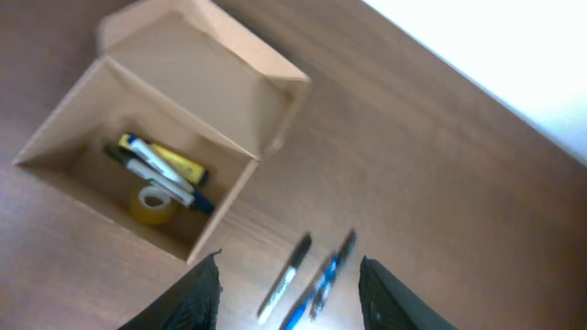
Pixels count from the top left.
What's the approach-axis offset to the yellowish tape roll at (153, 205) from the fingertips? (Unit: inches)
approximately 9.5 inches
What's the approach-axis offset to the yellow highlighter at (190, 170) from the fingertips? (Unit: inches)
approximately 11.4 inches
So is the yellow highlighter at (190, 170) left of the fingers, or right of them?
left
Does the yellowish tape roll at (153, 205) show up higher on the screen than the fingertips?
yes
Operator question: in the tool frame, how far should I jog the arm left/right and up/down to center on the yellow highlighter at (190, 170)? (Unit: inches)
left by 5.4 inches, down by 4.1 inches
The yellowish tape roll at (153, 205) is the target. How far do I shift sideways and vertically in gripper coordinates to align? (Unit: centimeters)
left by 17.3 centimeters, down by 13.0 centimeters
